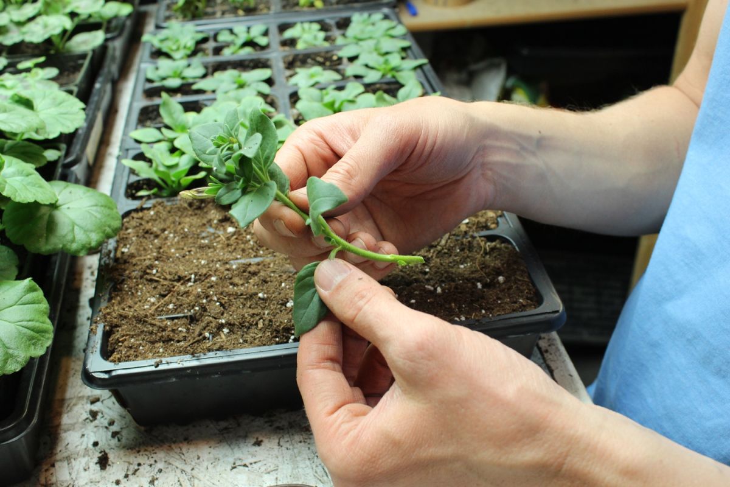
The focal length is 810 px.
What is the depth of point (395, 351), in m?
0.360
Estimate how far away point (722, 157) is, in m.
0.439
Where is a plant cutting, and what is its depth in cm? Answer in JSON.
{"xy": [263, 185], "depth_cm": 39.8}
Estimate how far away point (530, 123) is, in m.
0.495
